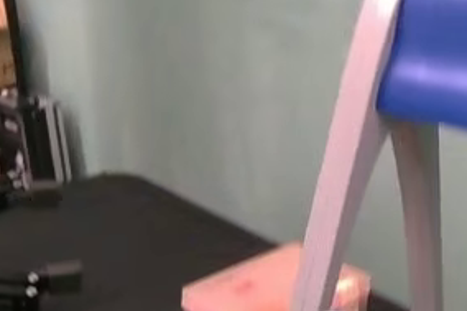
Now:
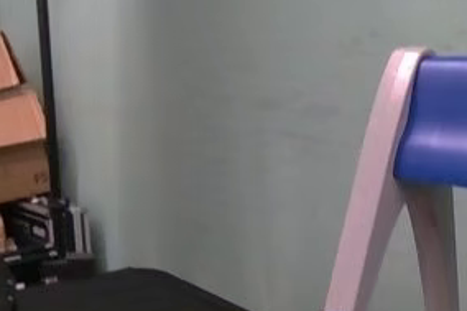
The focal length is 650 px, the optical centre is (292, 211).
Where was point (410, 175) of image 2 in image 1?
[394, 109]
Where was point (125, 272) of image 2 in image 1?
[100, 180]
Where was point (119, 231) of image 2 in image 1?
[94, 124]
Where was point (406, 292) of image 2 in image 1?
[387, 193]
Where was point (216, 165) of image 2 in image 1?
[190, 58]
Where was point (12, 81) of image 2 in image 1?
out of view
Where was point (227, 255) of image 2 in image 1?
[205, 152]
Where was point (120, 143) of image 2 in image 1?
[89, 33]
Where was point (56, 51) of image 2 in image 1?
out of view
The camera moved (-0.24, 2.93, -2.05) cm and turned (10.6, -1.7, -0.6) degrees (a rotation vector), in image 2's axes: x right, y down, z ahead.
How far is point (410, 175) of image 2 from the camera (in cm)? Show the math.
In image 1: (394, 109)
Lens distortion: small
With the camera's turn undone = (394, 109) rotated by (-10.6, 1.7, 0.6) degrees = (413, 231)
Shift in y = 231 - 175 = 56 px
Pixels from centre = 231 - 211 = 20 px
Depth = (focal length * move down - pixels from centre * move ahead) / shift = (650 * 2.93 - 20 * (-2.05)) / 56 = (1904.5 - (-41)) / 56 = 1945.5 / 56 = 34.7 cm
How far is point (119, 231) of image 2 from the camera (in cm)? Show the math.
In image 1: (94, 124)
Lens distortion: small
With the camera's turn undone = (94, 124) rotated by (-10.6, 1.7, 0.6) degrees = (117, 243)
Shift in y = 243 - 231 = 12 px
Pixels from centre = 243 - 211 = 32 px
Depth = (focal length * move down - pixels from centre * move ahead) / shift = (650 * 2.93 - 32 * (-2.05)) / 12 = (1904.5 - (-65.6)) / 12 = 1970.1 / 12 = 164.2 cm
